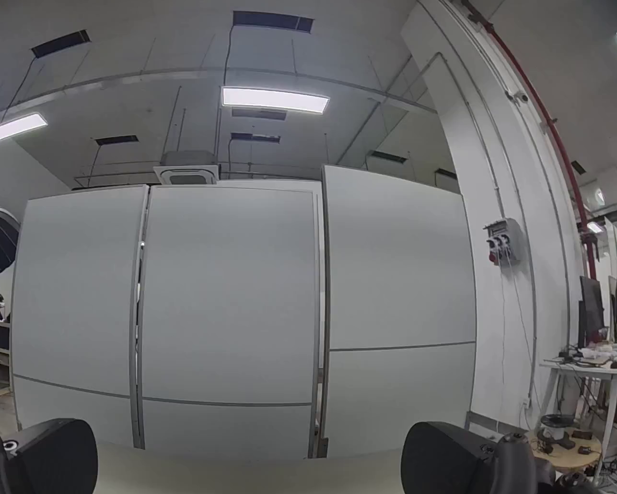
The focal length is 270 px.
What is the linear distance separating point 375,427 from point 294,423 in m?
0.506

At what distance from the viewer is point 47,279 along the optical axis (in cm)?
109.0

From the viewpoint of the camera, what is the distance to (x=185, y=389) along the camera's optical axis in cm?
117.2

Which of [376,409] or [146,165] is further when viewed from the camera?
[146,165]

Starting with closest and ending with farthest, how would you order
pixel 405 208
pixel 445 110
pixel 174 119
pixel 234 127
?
pixel 405 208 < pixel 445 110 < pixel 174 119 < pixel 234 127

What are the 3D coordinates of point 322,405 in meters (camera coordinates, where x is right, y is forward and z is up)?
(0.109, 1.319, -0.856)

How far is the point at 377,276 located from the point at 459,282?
70.8cm

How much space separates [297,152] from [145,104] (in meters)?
4.129

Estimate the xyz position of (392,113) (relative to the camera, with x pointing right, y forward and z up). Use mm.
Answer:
(1775, 5085, 2709)

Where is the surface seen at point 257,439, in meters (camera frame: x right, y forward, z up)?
(-0.236, 1.194, -1.030)

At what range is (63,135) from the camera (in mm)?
4702

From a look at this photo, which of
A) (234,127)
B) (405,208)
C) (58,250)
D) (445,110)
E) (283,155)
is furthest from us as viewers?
(283,155)

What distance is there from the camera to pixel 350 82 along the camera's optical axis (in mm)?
4817

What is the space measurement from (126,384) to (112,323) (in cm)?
35.2

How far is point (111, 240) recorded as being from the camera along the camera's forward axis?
1.265 m

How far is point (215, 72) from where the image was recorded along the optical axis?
3287 millimetres

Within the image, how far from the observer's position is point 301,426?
1.274 m

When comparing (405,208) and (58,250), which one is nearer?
(58,250)

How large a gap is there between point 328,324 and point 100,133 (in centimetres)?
721.7

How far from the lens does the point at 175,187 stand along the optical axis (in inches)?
56.85

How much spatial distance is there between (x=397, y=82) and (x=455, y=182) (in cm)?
496.2

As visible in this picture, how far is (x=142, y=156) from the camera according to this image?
6.473 meters

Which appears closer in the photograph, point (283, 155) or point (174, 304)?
point (174, 304)
